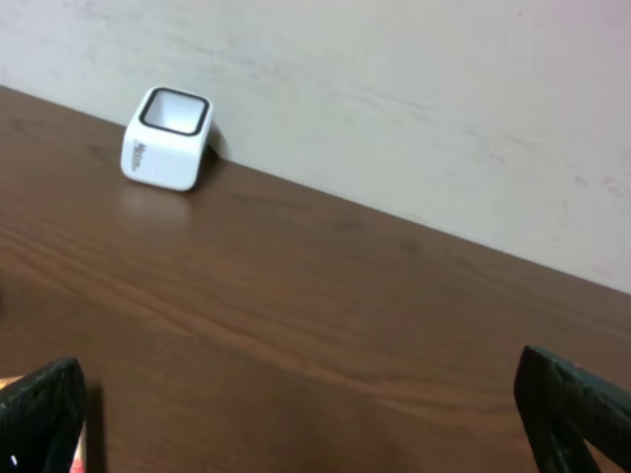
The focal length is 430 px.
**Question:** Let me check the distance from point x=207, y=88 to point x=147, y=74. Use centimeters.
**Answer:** roughly 8.8 cm

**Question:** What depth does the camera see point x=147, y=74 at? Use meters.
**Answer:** That's 0.584 m.

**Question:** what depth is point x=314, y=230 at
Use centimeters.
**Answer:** Depth: 51.8 cm.

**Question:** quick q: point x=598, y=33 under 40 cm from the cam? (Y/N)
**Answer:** N

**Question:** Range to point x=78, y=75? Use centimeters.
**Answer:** Somewhere near 59.7 cm.

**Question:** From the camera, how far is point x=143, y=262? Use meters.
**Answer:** Estimated at 0.375 m.

